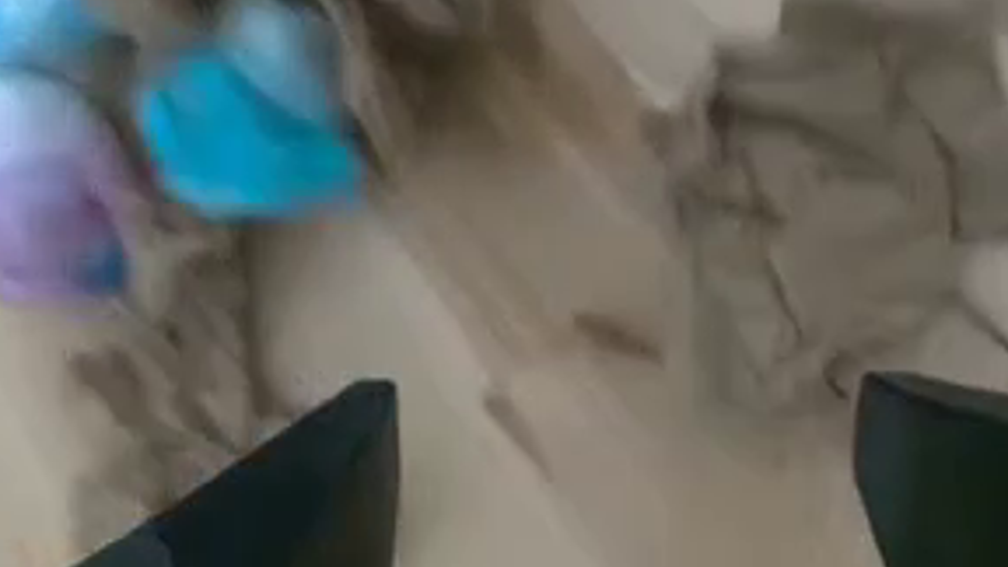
Quick one: is the brown scrap under 2cm wide?
=> no
